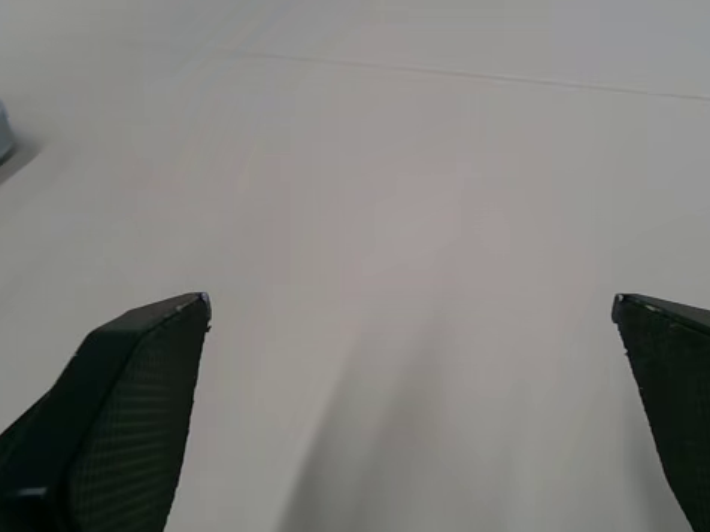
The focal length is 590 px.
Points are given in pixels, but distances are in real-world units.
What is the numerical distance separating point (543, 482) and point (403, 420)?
33 mm

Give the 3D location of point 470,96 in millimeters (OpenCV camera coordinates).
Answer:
(49, -73, 246)

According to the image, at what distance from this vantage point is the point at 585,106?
0.229 metres

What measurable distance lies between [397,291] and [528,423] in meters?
0.052

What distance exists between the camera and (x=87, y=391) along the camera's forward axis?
6.5cm

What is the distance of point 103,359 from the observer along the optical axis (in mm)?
70

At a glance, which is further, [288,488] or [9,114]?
[9,114]

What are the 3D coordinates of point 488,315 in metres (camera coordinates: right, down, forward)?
(0.035, 0.013, 0.154)

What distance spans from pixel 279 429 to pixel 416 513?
3.7 centimetres

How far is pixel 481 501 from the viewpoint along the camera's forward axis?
11.9 centimetres

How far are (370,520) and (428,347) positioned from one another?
0.046 m

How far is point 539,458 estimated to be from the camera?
0.124m

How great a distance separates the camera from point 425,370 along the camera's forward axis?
0.144m

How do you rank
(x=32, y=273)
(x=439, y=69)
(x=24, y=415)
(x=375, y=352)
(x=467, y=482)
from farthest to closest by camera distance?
(x=439, y=69) > (x=32, y=273) > (x=375, y=352) > (x=467, y=482) > (x=24, y=415)

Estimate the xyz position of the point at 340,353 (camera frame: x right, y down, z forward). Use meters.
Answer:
(-0.004, 0.023, 0.150)

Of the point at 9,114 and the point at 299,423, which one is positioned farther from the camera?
the point at 9,114

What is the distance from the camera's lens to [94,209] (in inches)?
8.30

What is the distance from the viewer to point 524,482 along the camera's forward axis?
120mm

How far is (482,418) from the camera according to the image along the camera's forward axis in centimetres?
13.3

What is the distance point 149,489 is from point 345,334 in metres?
0.085

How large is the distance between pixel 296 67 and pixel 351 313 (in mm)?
172

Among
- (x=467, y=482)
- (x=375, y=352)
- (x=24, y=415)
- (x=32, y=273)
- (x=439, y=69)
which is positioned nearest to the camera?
(x=24, y=415)

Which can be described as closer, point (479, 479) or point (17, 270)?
point (479, 479)
